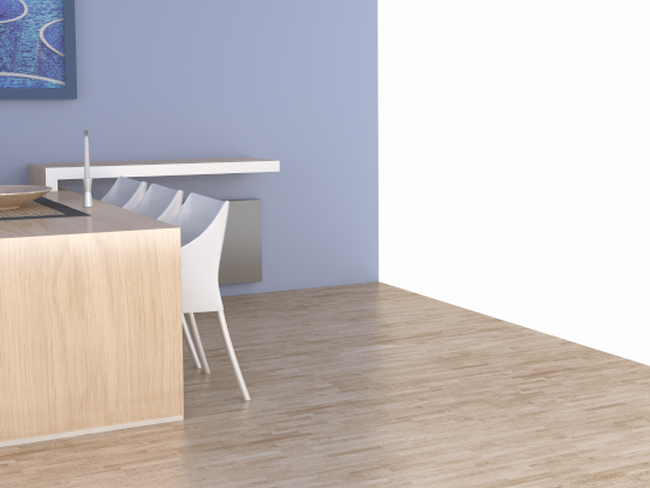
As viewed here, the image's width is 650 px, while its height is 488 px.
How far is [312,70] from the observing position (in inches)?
261

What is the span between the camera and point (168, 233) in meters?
3.92

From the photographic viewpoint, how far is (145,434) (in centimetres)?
387

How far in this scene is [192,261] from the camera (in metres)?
4.14

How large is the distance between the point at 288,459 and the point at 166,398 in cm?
65

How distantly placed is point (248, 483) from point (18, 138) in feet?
10.6

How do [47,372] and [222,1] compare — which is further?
[222,1]

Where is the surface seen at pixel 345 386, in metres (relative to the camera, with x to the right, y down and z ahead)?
(0.09, 0.59, 4.45)

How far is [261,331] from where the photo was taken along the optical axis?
18.2ft

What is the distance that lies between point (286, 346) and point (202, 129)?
1.75 meters

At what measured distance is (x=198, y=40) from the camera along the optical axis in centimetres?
629

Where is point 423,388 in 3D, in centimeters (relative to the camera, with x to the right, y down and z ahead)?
(41, 59, 439)

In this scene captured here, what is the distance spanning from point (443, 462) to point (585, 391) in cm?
105

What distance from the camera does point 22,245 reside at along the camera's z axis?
146 inches

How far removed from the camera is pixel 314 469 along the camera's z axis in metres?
3.47

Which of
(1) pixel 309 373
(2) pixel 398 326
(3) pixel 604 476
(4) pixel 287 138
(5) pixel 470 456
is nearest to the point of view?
(3) pixel 604 476

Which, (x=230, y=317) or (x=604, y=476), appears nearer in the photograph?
(x=604, y=476)

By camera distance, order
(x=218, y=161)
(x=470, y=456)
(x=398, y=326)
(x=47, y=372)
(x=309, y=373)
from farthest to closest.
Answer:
(x=218, y=161), (x=398, y=326), (x=309, y=373), (x=47, y=372), (x=470, y=456)

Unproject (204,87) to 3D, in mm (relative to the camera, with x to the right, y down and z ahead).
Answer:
(-712, -933, 6345)

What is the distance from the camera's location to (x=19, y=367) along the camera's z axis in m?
3.76

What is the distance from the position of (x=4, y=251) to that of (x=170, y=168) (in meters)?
2.21

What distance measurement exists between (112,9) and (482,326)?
2.73 meters

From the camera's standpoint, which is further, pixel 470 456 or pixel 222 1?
pixel 222 1
